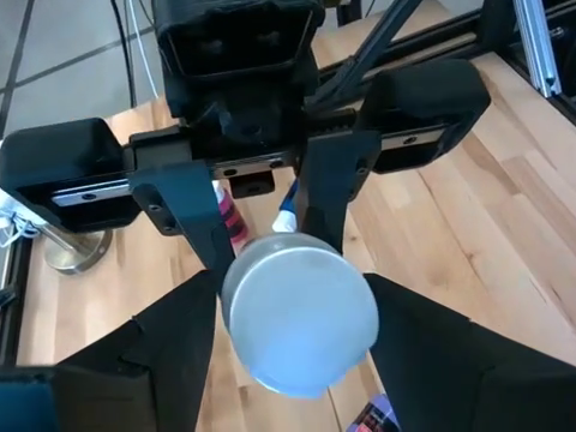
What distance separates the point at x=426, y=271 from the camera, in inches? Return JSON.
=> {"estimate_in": 16.5}
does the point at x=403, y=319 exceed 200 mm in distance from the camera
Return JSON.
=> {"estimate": false}
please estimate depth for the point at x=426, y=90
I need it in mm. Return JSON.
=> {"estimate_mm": 153}
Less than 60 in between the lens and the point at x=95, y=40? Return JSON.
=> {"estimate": false}
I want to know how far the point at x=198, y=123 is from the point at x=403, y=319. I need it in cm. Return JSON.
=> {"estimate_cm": 10.6}
